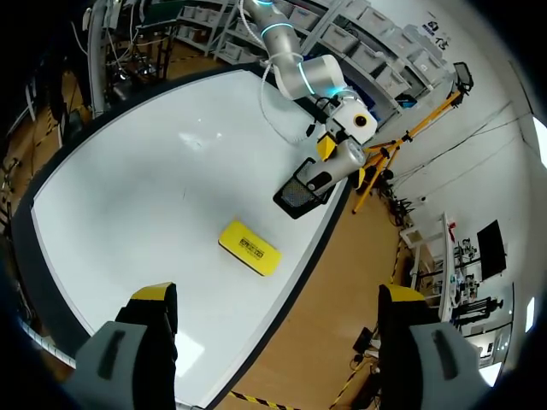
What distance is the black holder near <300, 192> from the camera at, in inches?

13.0 inches.

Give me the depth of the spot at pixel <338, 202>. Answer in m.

0.483 metres.

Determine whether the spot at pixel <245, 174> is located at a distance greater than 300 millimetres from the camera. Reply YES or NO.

YES.

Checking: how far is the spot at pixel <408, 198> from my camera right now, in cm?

218.1 centimetres.

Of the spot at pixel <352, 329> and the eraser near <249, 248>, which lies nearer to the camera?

The eraser near <249, 248>.

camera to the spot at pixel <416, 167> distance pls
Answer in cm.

183.7 centimetres.

